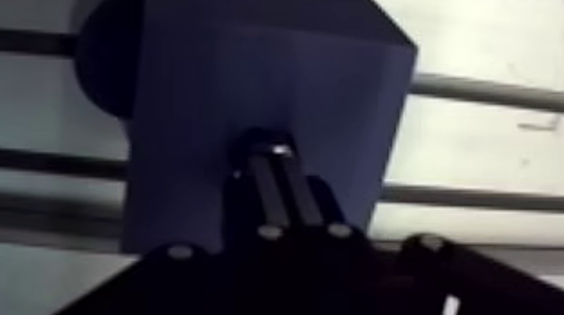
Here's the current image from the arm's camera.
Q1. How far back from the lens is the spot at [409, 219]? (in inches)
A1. It's roughly 11.9 inches from the lens.

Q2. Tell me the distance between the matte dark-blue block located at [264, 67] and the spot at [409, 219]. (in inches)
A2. That's roughly 5.7 inches.

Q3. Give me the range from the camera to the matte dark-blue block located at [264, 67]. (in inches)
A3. Estimated at 7.1 inches.

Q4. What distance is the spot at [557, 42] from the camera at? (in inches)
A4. I'd say 10.6 inches.

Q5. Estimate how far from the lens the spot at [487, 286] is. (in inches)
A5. Its depth is about 5.0 inches.

